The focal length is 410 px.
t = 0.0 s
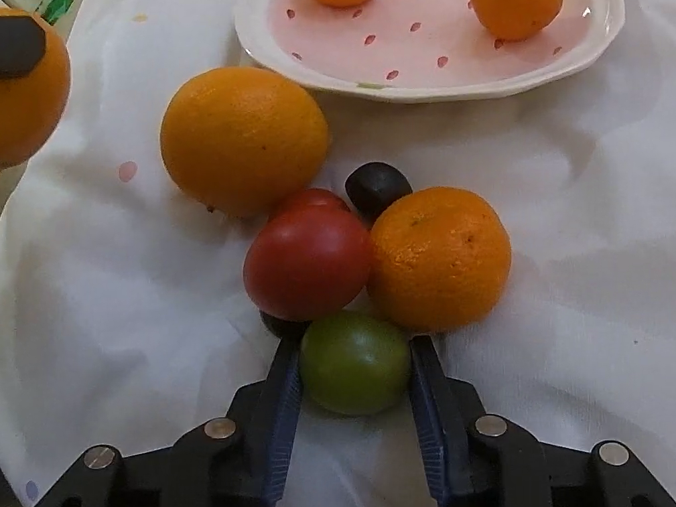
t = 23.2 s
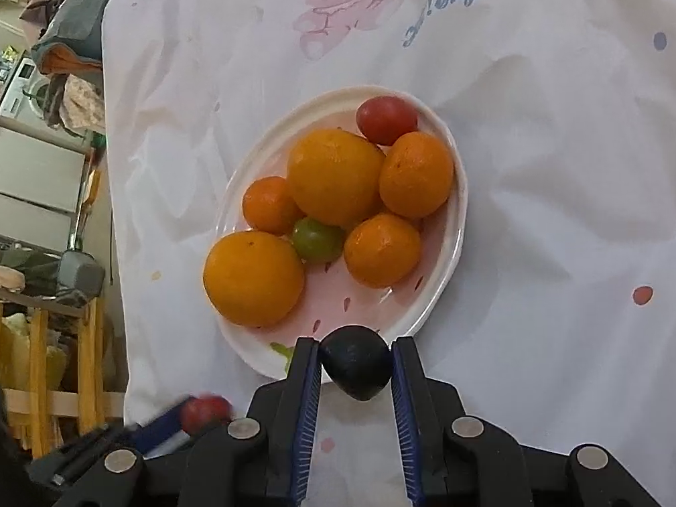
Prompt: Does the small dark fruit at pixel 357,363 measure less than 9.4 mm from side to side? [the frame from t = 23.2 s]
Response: no

